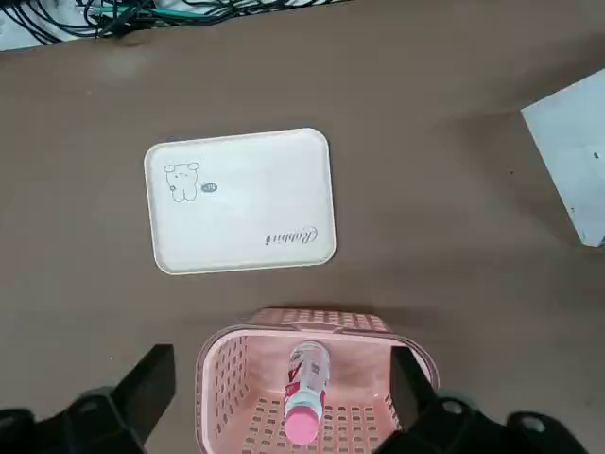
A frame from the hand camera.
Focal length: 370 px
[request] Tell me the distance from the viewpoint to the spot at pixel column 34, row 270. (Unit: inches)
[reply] ~25.6 in.
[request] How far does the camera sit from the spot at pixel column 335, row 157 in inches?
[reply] ~23.5 in.
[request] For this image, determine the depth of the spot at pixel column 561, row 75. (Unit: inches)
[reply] ~22.2 in.
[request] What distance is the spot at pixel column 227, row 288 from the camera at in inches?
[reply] ~24.7 in.
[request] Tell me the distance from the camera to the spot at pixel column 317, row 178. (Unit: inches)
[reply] ~23.6 in.
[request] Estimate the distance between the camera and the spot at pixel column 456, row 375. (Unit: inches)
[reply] ~24.0 in.
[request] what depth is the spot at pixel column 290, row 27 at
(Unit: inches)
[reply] ~23.2 in.
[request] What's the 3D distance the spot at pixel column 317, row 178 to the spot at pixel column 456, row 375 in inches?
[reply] ~15.8 in.
